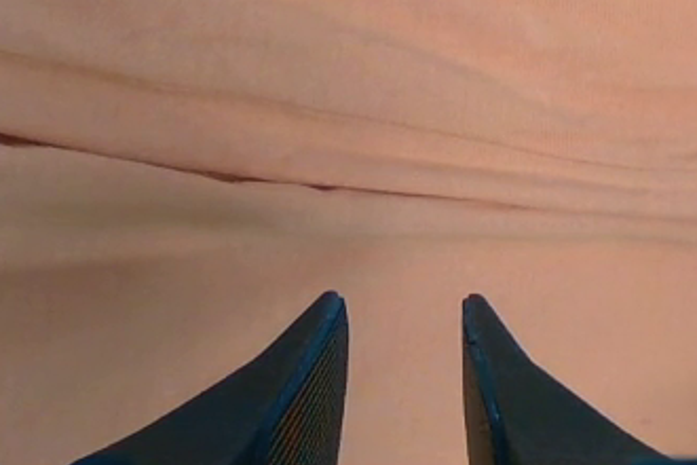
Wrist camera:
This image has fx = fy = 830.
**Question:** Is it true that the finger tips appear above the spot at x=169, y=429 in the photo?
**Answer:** Yes.

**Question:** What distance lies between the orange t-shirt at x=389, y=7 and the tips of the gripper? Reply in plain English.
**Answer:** Distance from the fingertips to the orange t-shirt at x=389, y=7: 83 millimetres.

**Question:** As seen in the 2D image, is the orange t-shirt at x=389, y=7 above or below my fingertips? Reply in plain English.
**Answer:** In the 2D image, the orange t-shirt at x=389, y=7 is above the fingertips.

